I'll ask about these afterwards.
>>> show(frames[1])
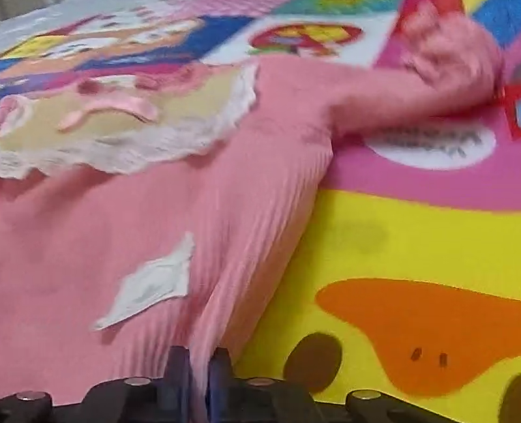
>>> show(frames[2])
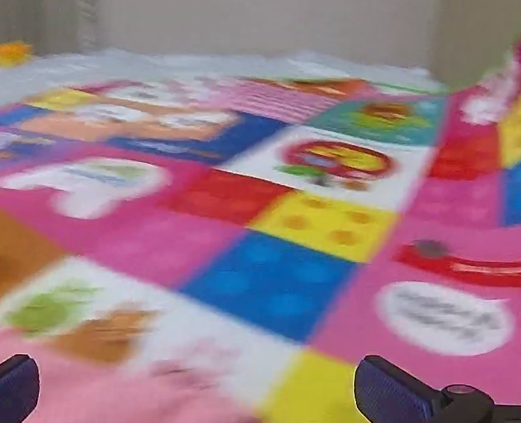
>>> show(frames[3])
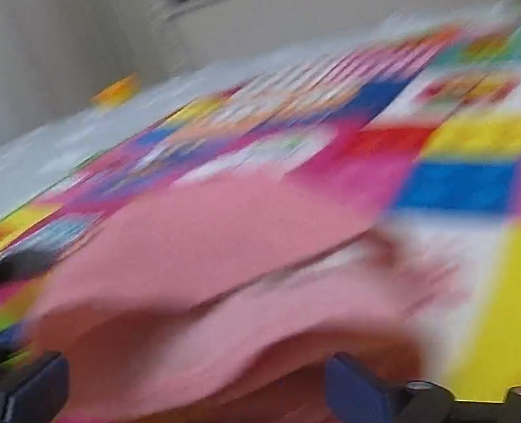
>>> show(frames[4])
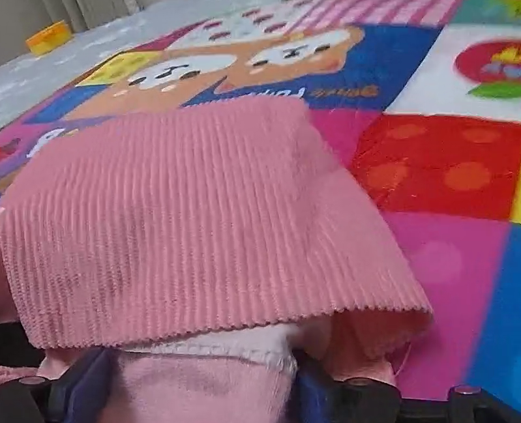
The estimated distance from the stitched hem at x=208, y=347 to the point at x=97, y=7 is 232.2 cm.
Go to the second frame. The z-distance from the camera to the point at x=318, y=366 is 24.9 cm.
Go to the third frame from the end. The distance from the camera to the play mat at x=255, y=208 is 41.3 cm.
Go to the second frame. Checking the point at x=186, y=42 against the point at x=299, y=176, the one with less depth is the point at x=299, y=176.
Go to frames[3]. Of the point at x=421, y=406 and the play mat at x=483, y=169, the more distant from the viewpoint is the play mat at x=483, y=169.
